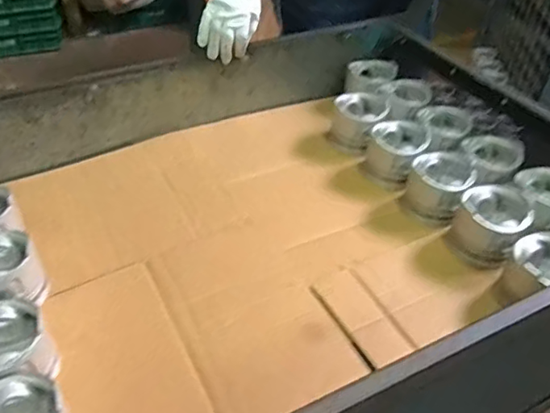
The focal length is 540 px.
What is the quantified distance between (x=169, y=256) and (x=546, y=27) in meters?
1.40

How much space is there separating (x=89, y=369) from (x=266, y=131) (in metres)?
0.59

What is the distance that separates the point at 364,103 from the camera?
107.9 centimetres

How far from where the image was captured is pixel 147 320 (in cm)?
74.5

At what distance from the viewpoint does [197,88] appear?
1.07 metres

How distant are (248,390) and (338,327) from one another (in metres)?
0.15

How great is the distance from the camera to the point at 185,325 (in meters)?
0.74

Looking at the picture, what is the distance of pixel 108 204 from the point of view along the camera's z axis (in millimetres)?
925

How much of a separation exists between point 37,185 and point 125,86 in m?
0.24

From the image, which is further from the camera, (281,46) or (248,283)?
(281,46)

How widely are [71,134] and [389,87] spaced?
0.64m

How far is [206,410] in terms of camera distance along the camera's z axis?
0.64 meters

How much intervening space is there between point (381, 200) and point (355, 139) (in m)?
0.14

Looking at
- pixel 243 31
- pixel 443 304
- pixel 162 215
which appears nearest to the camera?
pixel 443 304

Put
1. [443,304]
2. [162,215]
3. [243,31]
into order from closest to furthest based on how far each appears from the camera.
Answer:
[443,304] → [162,215] → [243,31]

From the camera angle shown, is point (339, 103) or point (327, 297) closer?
point (327, 297)

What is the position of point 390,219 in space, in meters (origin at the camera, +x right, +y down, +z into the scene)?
(0.197, 0.023, 0.923)

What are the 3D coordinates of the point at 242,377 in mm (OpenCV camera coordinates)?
(-40, 212, 671)

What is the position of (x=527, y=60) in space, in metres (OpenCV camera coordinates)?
(0.809, -0.468, 1.739)

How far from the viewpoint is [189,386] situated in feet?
2.16

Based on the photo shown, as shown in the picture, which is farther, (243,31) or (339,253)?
(243,31)

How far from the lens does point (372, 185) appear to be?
0.99 m

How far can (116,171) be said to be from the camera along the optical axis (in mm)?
993
